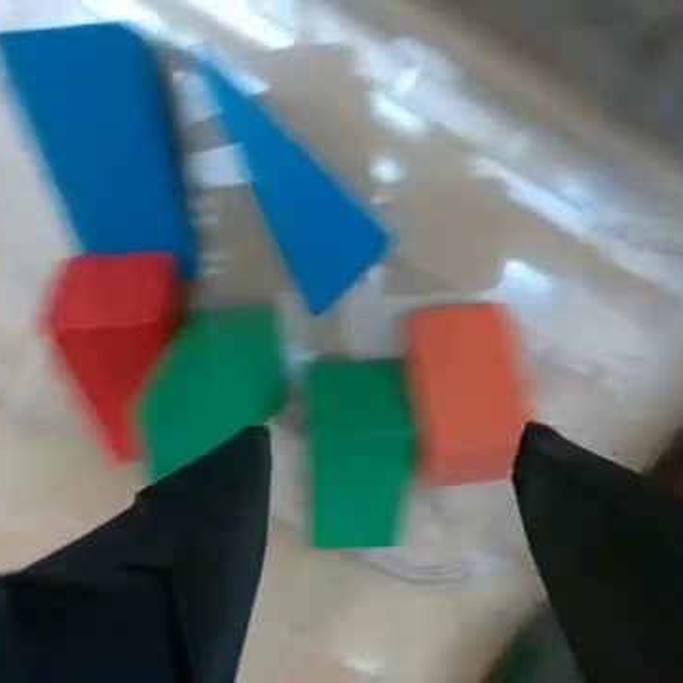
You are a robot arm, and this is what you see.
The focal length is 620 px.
- On the screen, which way vertically is the green block at (359, 408) from the blue block at (84, 73)? Up or down?
- Down
- Is the green block at (359, 408) thinner than 5.3 cm in width?
- Yes
- From the camera's view, does the green block at (359, 408) sit to the right or to the left of the blue block at (84, 73)?
- Right
- Compared with the green block at (359, 408), which side is the red block at (114, 313) on in the image, left or right?
- Left
